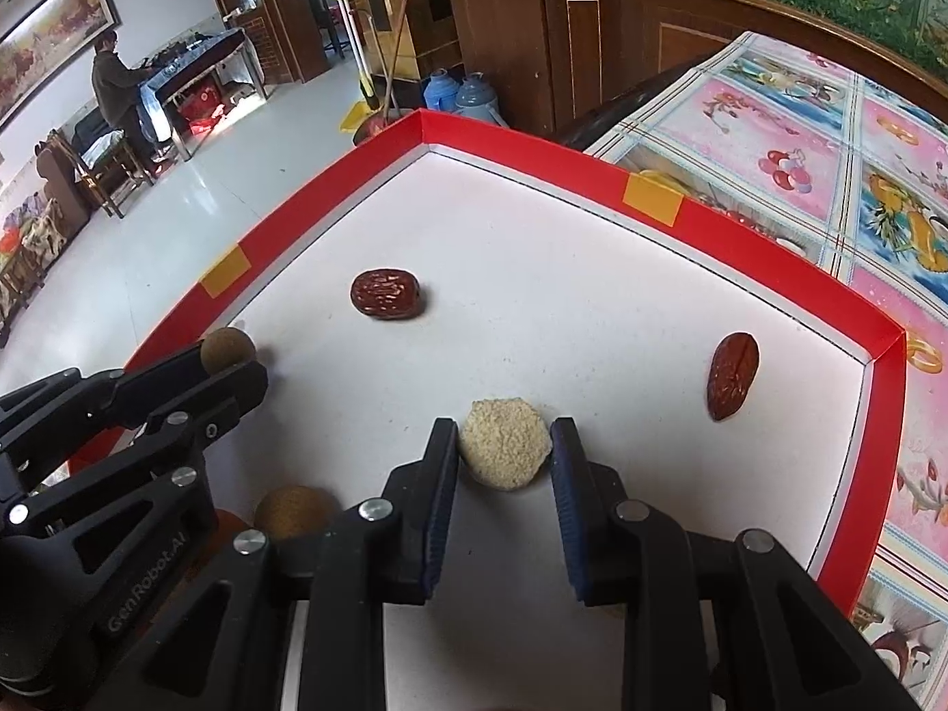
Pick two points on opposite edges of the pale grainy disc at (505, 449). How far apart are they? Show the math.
Physical size: about 2.7 cm
Edges: (503, 398), (507, 491)
Apparent size = sqrt((507 - 503)^2 + (491 - 398)^2) = 93 px
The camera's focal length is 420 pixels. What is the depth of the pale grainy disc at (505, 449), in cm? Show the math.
Depth = focal length * physical size / apparent size = 420 * 2.7 / 93 = 12.2 cm
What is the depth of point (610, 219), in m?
0.182
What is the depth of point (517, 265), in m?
0.173
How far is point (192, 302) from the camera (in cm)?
15.2
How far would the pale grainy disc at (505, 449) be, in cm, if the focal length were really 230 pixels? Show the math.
Depth = focal length * physical size / apparent size = 230 * 2.7 / 93 = 6.7 cm
